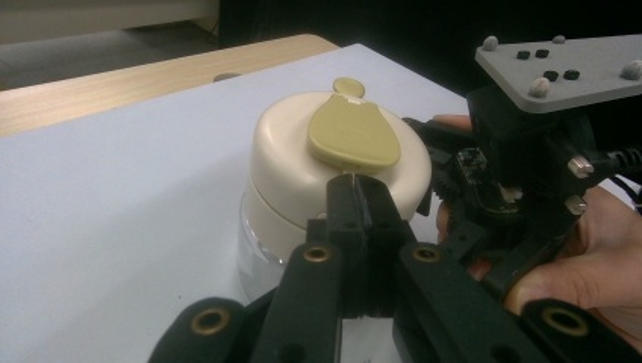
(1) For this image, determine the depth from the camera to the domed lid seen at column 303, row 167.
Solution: It's roughly 0.099 metres from the lens.
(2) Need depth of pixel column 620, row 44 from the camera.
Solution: 0.129 metres.
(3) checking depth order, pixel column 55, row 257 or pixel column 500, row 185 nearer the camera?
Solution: The closer one is pixel column 500, row 185.
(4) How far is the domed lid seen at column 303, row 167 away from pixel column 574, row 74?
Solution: approx 0.097 metres
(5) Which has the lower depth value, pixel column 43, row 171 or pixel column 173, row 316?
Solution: Pixel column 173, row 316.
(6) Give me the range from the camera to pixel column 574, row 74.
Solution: Looks like 0.110 metres.
